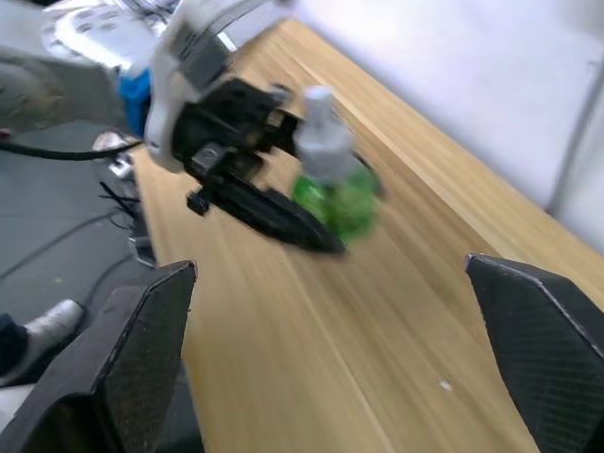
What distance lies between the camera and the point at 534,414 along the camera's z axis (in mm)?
75

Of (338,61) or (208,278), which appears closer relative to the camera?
(208,278)

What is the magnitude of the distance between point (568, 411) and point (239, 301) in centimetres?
23.8

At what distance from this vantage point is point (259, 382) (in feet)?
0.807

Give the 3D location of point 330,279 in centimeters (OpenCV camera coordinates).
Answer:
(2.0, 3.9, 28.4)

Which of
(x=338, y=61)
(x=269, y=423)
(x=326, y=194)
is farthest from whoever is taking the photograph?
(x=338, y=61)

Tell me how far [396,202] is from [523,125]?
0.383ft

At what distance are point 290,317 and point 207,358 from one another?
0.062m

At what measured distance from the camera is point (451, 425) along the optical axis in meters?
0.214

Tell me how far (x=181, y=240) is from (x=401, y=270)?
0.182 m

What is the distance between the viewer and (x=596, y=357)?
2.36 inches

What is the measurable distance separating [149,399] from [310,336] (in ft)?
0.642

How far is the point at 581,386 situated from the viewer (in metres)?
0.063

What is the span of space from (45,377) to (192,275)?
0.158 ft

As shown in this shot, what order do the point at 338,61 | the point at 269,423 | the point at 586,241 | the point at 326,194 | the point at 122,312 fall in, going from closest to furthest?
the point at 122,312 → the point at 326,194 → the point at 269,423 → the point at 586,241 → the point at 338,61

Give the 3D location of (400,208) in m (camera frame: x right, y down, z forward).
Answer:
(0.079, -0.014, 0.316)

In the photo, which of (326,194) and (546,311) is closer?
(546,311)

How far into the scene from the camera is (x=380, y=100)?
16.27 inches

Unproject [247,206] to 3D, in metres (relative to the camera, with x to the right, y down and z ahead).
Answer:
(-0.028, -0.010, 0.200)

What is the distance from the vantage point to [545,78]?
0.269 m

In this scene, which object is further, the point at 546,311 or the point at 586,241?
the point at 586,241

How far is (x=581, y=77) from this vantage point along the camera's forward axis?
244mm

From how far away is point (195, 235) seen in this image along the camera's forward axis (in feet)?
1.092
